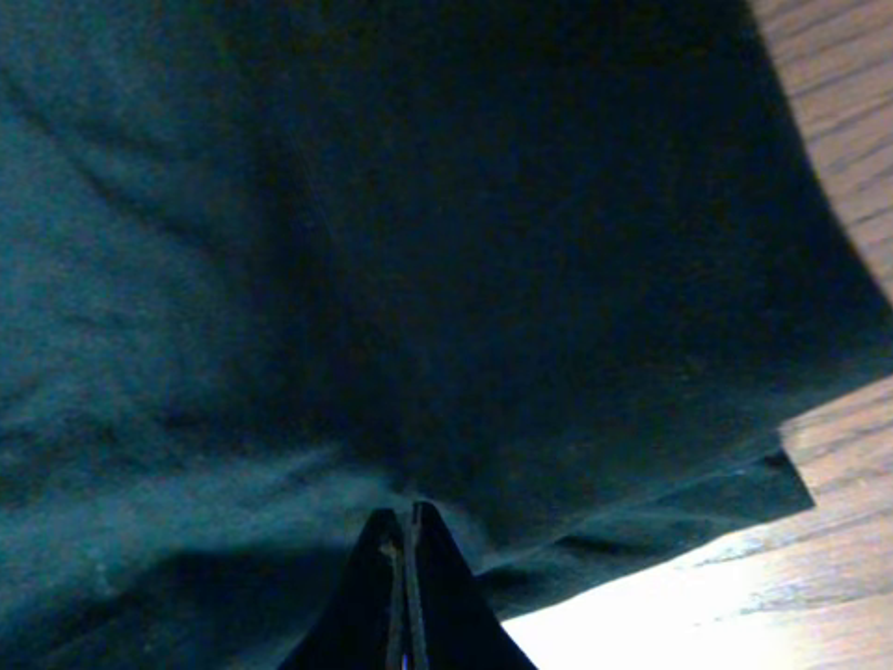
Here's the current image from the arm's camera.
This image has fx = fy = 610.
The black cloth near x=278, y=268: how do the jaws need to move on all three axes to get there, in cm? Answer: Left: 2.0 cm, up: 3.9 cm and forward: 2.4 cm
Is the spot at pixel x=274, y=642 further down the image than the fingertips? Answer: Yes
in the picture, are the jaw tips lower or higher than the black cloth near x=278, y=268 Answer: Lower
